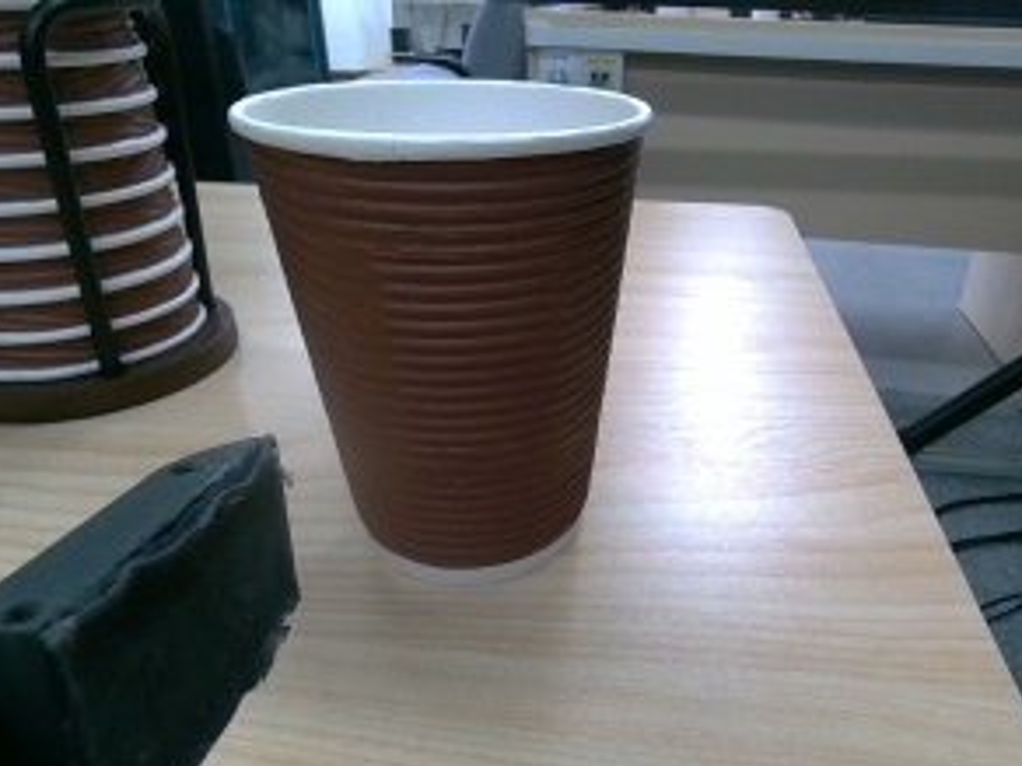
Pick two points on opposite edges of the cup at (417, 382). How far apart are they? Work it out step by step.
Physical span ≈ 12.9 cm
Opposite edges: (403, 558), (444, 74)
Span in pixels = √((444 − 403)² + (558 − 74)²) = 486 px
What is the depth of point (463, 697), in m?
0.161
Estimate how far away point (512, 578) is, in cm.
19.4
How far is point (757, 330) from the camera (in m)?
0.343
